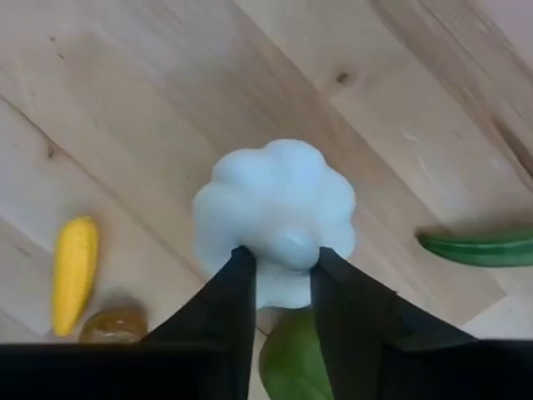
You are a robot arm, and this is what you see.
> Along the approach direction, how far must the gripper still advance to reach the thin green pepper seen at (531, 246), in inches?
1.4 in
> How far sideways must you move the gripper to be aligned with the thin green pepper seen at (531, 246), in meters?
right 0.098 m
